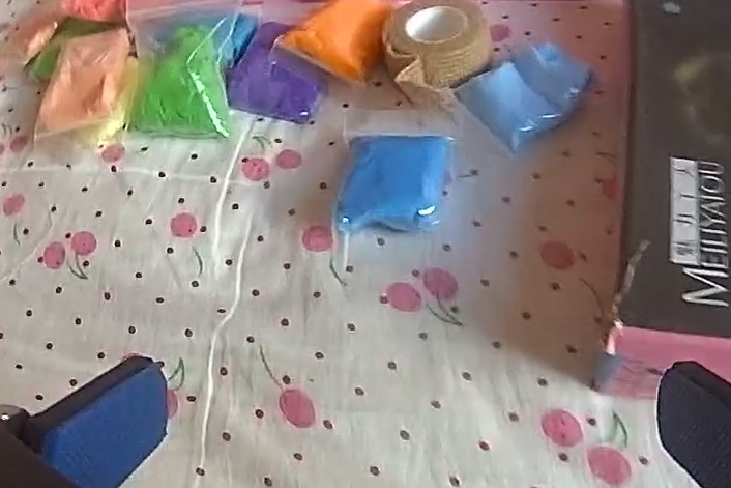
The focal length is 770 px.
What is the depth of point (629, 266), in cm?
23.0
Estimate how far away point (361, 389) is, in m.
0.248
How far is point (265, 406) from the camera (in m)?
0.247
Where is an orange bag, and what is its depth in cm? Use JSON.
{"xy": [342, 37], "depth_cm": 34.9}
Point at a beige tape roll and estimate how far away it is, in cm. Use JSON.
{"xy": [439, 42], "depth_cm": 32.9}
